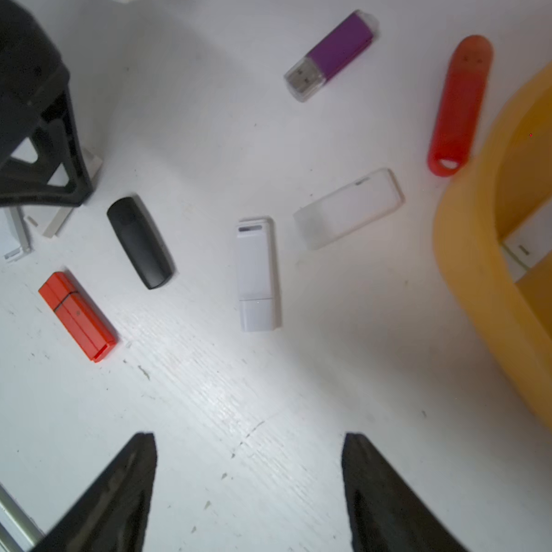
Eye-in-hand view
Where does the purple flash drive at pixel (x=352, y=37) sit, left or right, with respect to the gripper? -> right
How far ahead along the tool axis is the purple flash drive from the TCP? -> 5.1 inches
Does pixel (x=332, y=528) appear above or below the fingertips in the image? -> below
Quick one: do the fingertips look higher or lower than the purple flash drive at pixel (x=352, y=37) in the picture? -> lower
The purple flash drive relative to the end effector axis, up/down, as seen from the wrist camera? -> 4.7 inches up
